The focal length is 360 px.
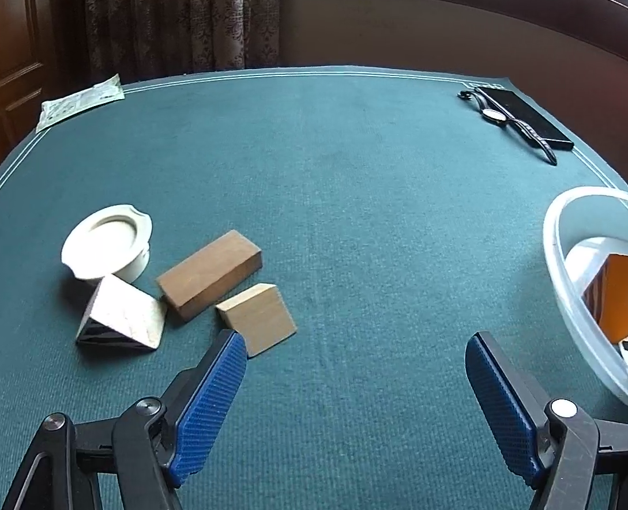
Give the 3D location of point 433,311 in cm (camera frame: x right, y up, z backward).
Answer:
(6.7, -3.2, -19.0)

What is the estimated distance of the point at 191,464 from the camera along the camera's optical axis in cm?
7.0

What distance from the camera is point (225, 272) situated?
19.2 centimetres

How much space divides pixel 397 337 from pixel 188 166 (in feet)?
0.741

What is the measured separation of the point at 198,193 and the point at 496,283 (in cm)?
22.5

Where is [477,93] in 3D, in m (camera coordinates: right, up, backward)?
(0.226, 0.228, -0.422)

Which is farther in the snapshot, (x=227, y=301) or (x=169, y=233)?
(x=169, y=233)

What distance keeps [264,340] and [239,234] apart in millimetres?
70

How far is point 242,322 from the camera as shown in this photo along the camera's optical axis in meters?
0.171

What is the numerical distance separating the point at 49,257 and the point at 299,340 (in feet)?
0.661

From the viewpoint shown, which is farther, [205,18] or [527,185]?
[205,18]

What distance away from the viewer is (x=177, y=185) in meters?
0.273

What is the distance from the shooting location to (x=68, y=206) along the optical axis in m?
0.256

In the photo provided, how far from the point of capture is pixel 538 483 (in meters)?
0.052

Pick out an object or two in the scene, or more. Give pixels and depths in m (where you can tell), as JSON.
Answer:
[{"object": "white wedge", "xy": [123, 318], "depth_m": 0.164}, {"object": "paper packet", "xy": [79, 101], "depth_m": 0.413}, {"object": "black phone", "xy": [526, 117]}, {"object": "wristwatch", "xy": [495, 114], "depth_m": 0.375}, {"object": "small light wood block", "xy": [256, 318], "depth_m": 0.174}, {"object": "brown wood block", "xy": [210, 274], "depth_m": 0.191}]

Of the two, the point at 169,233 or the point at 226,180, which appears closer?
the point at 169,233

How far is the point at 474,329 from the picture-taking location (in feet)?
0.593

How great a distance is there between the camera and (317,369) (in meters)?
0.168
